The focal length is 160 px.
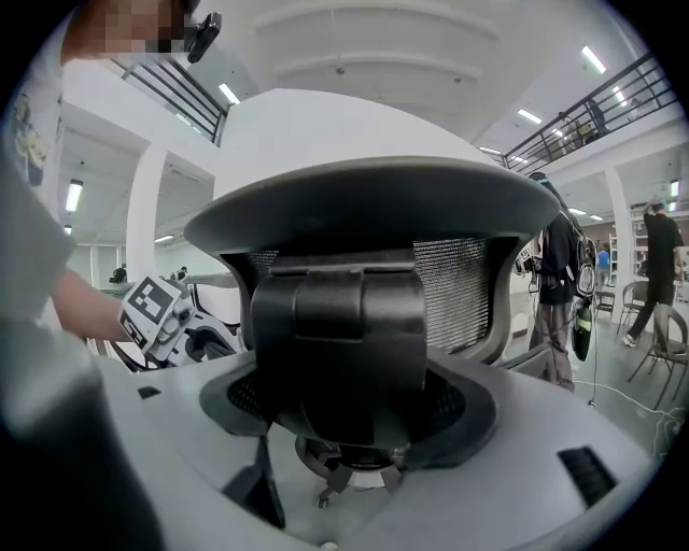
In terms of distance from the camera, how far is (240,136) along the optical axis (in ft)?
5.047

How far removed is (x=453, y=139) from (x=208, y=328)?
2.481 m

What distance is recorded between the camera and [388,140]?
1.397m

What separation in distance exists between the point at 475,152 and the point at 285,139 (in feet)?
7.286

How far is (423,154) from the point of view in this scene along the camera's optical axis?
4.544 ft

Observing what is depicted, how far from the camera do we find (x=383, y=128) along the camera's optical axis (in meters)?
1.398

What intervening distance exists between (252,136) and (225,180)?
65.2 centimetres

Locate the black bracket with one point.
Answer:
[346, 334]

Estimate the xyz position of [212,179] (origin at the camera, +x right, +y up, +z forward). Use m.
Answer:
(-1.748, 1.201, 1.615)

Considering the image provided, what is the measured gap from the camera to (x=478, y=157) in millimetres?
1374

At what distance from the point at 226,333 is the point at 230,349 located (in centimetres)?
3.1

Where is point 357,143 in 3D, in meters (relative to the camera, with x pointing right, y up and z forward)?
(0.124, 1.296, 1.414)

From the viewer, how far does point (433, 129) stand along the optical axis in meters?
1.380

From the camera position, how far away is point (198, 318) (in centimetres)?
19.9

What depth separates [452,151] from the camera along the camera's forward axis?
1377 millimetres
